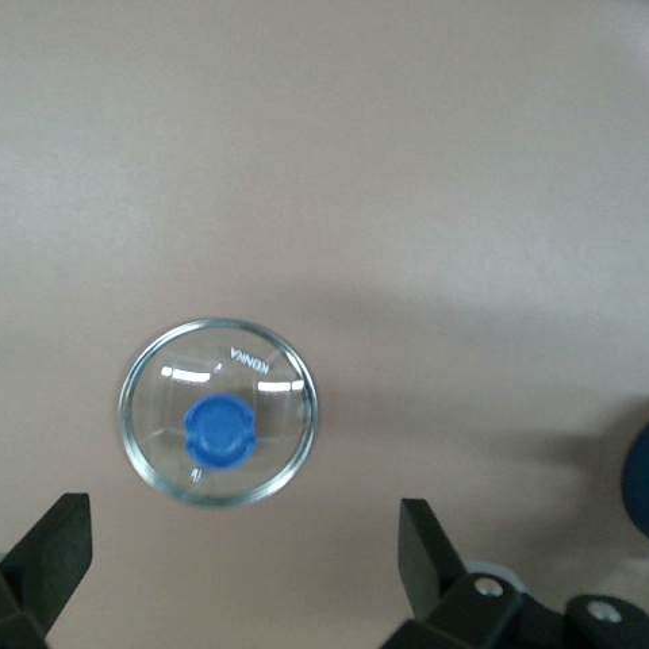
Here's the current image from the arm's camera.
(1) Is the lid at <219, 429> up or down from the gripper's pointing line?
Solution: Down.
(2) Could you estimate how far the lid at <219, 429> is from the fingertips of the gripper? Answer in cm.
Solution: Approx. 25.6 cm.
